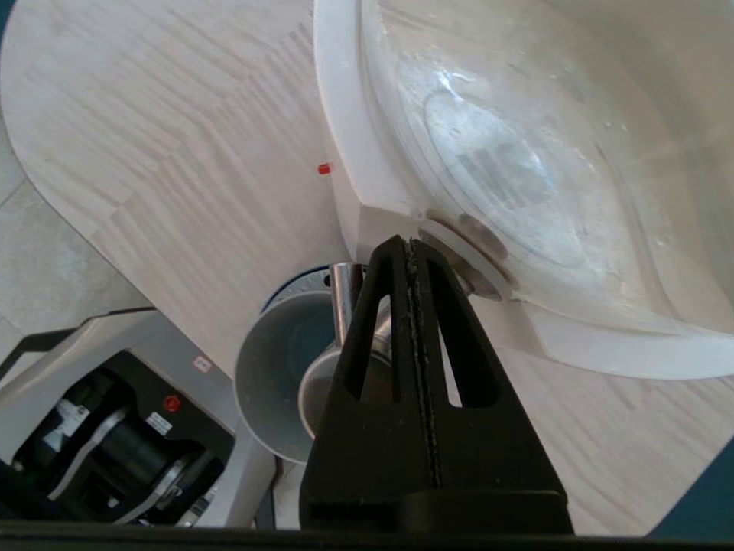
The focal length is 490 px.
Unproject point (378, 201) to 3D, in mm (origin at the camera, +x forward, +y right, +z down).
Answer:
(140, 3, -21)

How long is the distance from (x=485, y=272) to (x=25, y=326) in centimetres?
145.1

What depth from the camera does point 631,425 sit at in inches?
14.26

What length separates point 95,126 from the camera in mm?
408

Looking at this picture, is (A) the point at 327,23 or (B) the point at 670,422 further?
(B) the point at 670,422

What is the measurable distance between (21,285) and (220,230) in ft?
3.841

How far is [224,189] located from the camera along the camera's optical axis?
40.0 cm

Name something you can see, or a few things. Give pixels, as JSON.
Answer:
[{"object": "tap", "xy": [343, 295]}]

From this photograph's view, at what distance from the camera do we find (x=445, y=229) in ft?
0.449

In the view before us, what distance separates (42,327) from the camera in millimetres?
1253

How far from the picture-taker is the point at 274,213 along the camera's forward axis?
0.396 meters

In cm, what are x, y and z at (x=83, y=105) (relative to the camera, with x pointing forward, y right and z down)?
(41.0, -23.9, -14.3)

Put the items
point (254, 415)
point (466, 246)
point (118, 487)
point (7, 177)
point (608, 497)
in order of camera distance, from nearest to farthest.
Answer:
point (466, 246) < point (254, 415) < point (608, 497) < point (118, 487) < point (7, 177)

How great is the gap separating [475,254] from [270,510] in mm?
1015

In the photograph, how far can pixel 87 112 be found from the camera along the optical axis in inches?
16.11

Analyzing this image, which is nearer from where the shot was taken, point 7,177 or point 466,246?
point 466,246

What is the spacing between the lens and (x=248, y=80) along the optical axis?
40.4 centimetres

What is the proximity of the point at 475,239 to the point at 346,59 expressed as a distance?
0.064m
